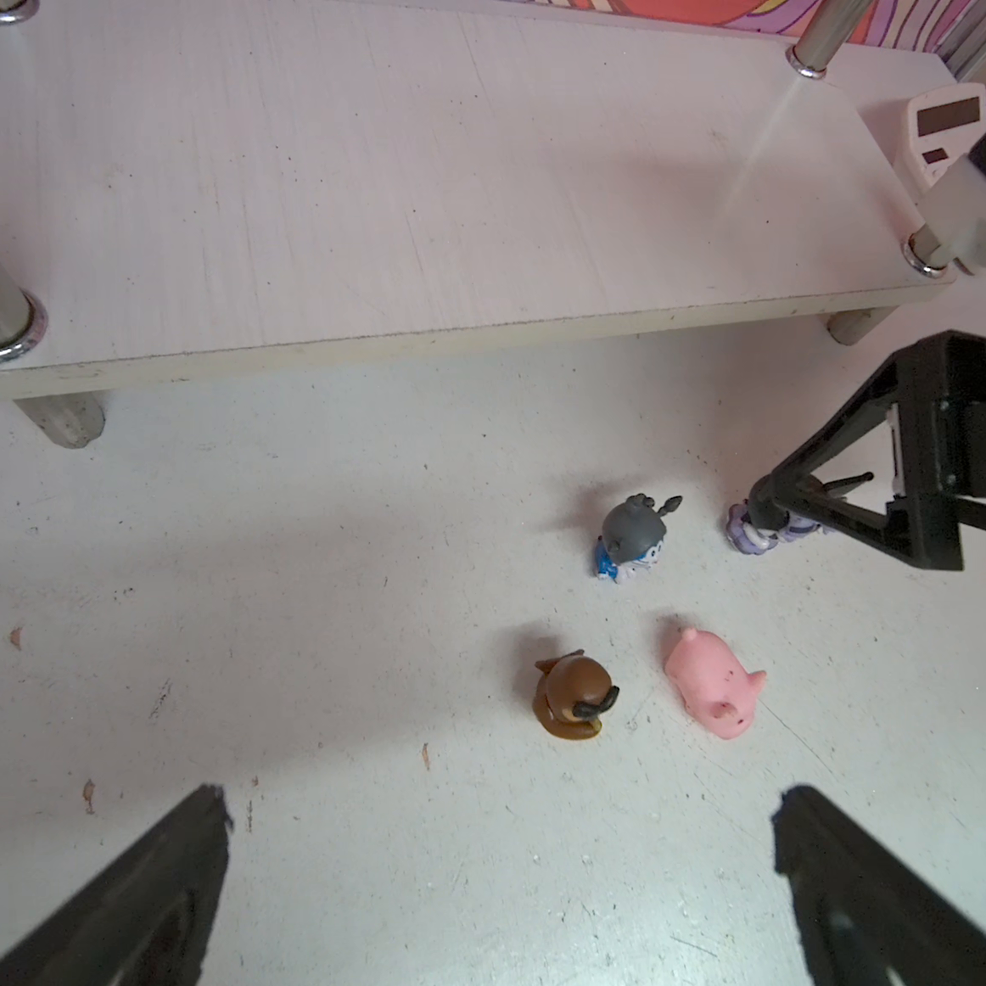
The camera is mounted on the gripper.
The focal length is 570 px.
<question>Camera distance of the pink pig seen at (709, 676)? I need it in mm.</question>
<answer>Maybe 256 millimetres.</answer>
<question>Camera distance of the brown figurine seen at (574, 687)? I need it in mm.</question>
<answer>Maybe 222 millimetres.</answer>
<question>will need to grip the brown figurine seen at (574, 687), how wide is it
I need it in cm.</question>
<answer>About 3.2 centimetres, judging by the image.</answer>
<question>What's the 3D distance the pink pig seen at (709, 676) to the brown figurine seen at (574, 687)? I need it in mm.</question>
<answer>Estimated: 74 millimetres.</answer>
